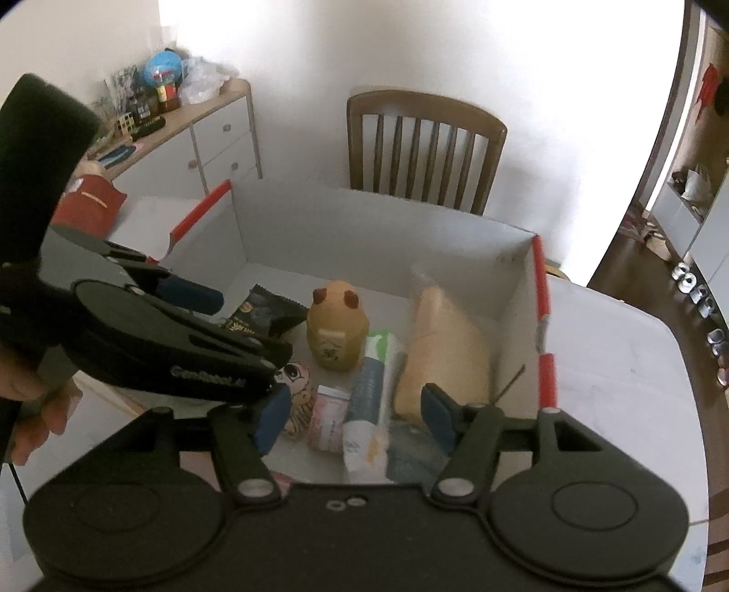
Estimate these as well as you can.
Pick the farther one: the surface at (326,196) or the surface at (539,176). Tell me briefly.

The surface at (539,176) is the farther one.

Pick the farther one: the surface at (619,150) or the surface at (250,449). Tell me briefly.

The surface at (619,150) is the farther one.

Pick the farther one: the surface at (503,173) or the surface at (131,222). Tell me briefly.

The surface at (503,173) is the farther one.

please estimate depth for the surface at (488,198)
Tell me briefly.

38.6in, roughly.

